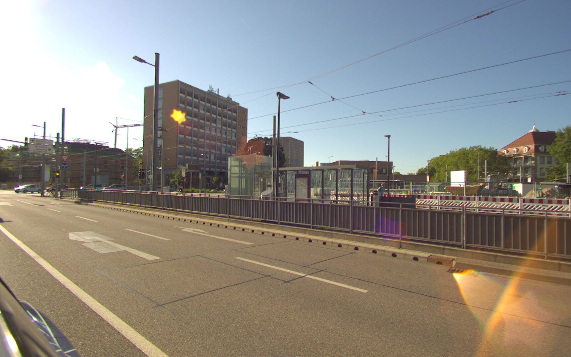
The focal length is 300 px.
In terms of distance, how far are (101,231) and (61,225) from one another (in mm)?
2499

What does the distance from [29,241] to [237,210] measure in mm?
6449

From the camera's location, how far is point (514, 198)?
66.1 ft

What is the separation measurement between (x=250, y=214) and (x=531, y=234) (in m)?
8.28

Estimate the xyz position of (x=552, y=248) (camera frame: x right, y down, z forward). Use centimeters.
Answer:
(525, 134, 575)

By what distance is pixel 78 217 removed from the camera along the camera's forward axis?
1479 centimetres

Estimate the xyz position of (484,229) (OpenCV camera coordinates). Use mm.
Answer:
(4458, 1100, 6484)

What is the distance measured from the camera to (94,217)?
15.3 metres

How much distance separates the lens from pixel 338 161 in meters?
68.5

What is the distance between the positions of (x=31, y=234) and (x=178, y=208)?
6347 millimetres

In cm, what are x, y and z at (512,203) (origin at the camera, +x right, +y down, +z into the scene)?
(1360, 150, 1746)

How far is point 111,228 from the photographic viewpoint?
11.2 meters

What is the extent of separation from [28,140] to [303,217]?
34.3 metres

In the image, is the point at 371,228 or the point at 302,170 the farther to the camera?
the point at 302,170

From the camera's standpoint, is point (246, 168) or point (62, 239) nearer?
point (62, 239)

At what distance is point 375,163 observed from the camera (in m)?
69.4

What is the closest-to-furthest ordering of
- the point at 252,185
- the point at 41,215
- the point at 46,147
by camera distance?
the point at 41,215
the point at 252,185
the point at 46,147

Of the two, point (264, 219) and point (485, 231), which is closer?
point (485, 231)

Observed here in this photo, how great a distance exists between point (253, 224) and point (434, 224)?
20.6 ft

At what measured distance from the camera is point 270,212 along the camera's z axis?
424 inches

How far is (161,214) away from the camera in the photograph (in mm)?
15794

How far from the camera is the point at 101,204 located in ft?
74.5

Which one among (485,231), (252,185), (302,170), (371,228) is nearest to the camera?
(485,231)
